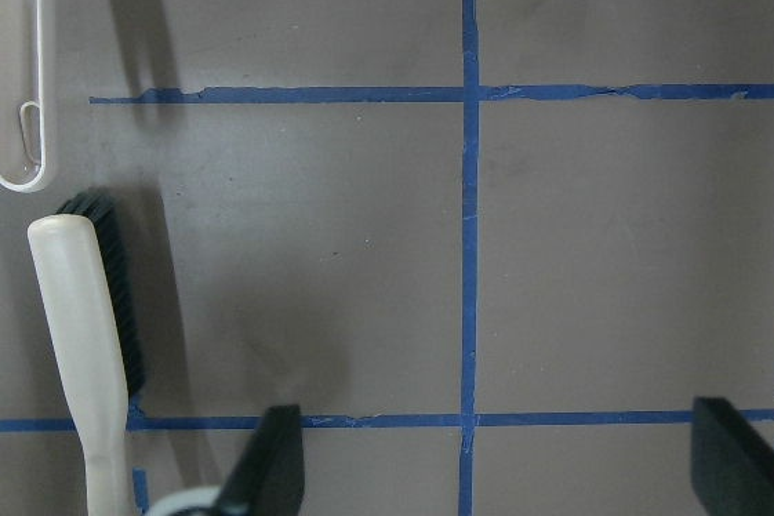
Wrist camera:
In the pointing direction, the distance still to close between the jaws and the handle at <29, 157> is 19.2 cm.
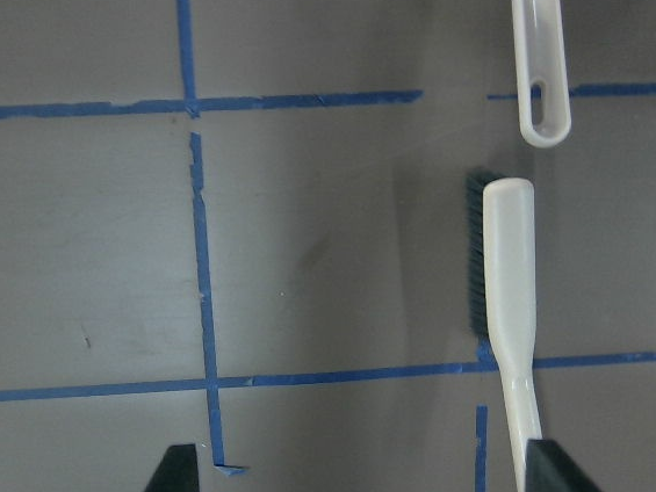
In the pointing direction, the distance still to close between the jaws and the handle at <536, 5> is 21.5 cm.
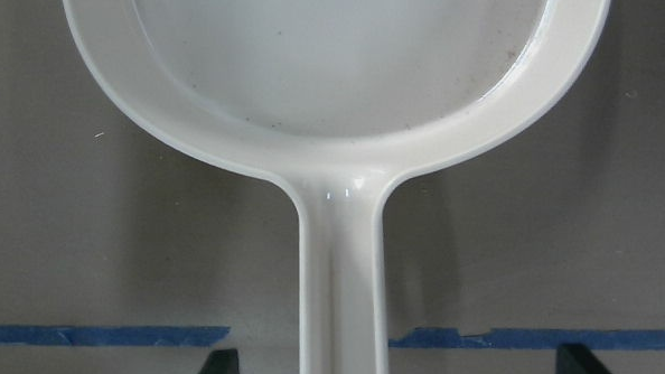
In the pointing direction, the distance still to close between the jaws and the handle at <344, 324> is 1.9 cm.
